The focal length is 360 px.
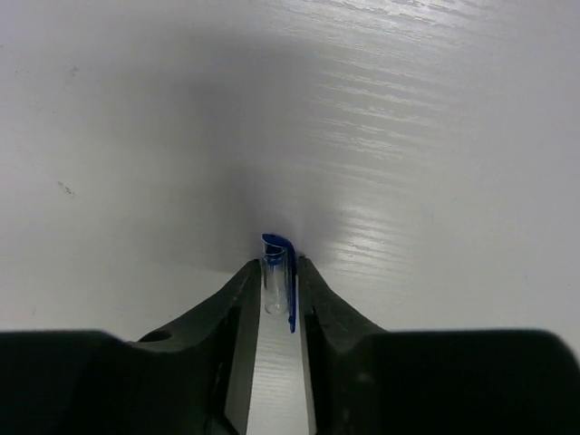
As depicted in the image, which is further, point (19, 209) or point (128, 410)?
point (19, 209)

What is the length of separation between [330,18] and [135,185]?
0.299ft

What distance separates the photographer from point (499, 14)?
11.1 cm

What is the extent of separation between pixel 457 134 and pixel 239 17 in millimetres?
84

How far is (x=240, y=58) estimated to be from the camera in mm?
117

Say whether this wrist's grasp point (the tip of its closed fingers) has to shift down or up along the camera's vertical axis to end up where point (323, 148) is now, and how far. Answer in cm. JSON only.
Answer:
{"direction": "up", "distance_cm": 4.5}

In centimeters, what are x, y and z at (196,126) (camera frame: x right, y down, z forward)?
(-3.4, -3.3, 12.7)

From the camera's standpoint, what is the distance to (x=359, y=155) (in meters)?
0.132

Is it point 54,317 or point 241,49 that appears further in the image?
point 54,317

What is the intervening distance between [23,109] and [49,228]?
0.048 metres

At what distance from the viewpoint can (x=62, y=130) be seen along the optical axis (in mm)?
127

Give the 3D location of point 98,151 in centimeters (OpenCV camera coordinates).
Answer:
(-7.1, -2.5, 13.1)

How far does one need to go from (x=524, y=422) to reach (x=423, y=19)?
0.117 m

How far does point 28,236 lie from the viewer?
0.147 meters

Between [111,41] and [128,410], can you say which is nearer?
[128,410]

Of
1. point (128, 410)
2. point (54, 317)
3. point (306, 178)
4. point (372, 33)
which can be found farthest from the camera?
point (54, 317)

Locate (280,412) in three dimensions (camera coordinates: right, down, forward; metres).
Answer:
(-0.006, 0.107, 0.197)

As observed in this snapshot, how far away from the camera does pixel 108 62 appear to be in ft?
0.386

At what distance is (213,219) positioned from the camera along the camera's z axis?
144 millimetres

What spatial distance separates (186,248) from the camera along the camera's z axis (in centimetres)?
15.0

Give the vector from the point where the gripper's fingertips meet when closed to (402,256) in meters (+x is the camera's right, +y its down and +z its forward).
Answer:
(0.052, -0.004, 0.002)

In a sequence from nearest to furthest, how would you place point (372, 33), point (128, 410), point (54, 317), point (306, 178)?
point (128, 410) → point (372, 33) → point (306, 178) → point (54, 317)

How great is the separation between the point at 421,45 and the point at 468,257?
88mm

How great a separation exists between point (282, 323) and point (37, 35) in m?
0.143

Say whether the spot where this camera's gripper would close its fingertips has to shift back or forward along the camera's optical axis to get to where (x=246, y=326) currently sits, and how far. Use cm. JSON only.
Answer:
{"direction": "back", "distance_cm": 2.5}

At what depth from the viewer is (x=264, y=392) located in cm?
18.9

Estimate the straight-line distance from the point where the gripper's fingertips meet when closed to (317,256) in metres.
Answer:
0.017
